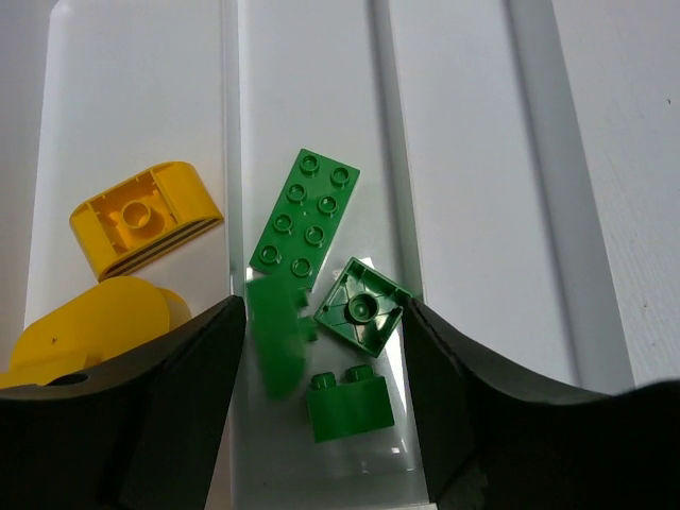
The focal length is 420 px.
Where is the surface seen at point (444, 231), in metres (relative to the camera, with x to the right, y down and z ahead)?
(0.053, -0.015, 0.210)

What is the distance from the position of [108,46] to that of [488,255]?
0.23 metres

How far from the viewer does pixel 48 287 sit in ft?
0.64

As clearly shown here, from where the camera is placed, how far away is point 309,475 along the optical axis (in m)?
0.18

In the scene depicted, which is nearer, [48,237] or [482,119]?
[48,237]

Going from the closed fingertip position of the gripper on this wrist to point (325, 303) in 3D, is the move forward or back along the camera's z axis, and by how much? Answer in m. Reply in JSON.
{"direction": "forward", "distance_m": 0.027}

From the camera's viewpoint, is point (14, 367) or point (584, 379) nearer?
point (14, 367)

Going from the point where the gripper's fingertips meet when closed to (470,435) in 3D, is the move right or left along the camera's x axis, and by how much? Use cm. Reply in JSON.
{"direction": "right", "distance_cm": 3.0}

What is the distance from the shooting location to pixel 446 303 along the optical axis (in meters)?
0.20

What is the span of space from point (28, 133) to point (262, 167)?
0.389 feet

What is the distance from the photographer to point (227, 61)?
221mm

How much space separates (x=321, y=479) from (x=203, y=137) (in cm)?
17.5

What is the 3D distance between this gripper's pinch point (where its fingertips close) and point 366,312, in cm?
3.5

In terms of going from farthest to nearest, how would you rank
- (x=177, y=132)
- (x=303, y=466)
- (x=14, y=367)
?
(x=177, y=132), (x=303, y=466), (x=14, y=367)

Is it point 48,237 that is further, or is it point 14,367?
point 48,237

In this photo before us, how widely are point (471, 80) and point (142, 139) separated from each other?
179mm

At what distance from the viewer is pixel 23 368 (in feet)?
0.50

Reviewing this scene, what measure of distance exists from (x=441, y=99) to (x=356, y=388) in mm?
159

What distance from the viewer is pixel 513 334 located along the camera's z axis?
7.90 inches

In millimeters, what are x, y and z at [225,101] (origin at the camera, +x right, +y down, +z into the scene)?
(-60, -84, 216)

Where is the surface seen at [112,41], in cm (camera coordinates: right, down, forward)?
(-12.4, -11.9, 22.3)

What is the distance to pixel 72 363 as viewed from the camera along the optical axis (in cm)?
14.2

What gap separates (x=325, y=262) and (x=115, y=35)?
6.71 inches

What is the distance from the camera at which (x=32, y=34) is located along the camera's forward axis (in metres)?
0.22

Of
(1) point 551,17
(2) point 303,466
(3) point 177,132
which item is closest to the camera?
(2) point 303,466

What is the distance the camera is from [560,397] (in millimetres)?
64

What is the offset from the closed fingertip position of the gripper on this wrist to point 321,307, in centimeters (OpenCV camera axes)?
(-0.2, 0.3, 2.7)
